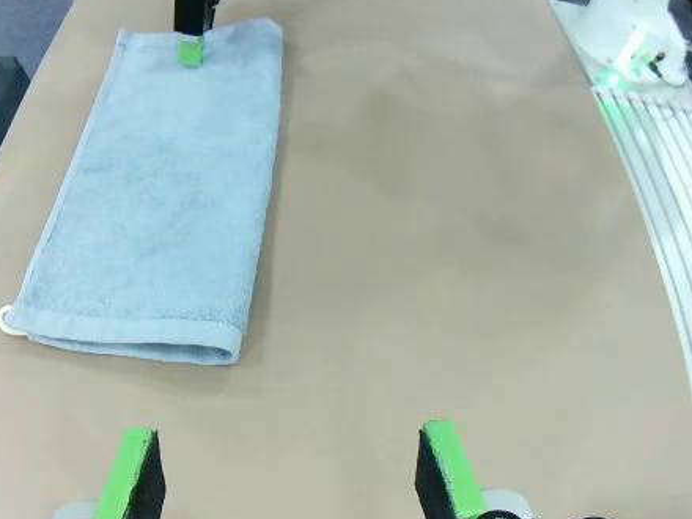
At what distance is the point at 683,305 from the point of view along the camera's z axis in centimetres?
60.7

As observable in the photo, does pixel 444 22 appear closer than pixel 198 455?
No

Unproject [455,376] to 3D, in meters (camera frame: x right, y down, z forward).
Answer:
(0.076, 0.080, 0.383)

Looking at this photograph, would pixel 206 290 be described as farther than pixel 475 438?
Yes

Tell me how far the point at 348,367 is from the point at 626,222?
0.294 meters

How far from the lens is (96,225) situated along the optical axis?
0.422 meters

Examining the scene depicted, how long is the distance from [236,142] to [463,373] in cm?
26.9

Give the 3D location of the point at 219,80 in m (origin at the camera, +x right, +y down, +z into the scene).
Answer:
(-0.119, -0.174, 0.525)

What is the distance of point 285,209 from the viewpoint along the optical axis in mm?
446

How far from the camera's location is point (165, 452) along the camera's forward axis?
1.095 feet

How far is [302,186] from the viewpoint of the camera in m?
0.460

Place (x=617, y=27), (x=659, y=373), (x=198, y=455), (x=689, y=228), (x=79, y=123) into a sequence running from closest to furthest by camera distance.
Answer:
(x=198, y=455)
(x=659, y=373)
(x=79, y=123)
(x=689, y=228)
(x=617, y=27)

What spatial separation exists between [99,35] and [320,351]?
44.1cm

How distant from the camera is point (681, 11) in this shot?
93.14 inches

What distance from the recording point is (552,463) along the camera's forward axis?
35.5 cm

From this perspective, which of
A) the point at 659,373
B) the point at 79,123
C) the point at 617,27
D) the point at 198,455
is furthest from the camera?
the point at 617,27

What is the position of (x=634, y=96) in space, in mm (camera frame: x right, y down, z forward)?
(463, -262, 809)

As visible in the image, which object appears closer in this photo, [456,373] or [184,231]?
[456,373]

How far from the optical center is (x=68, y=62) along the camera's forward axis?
0.535 metres

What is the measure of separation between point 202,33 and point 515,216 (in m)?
0.316

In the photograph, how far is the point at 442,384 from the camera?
14.93 inches

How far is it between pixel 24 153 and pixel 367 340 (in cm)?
35.3

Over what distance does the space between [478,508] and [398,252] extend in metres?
0.338
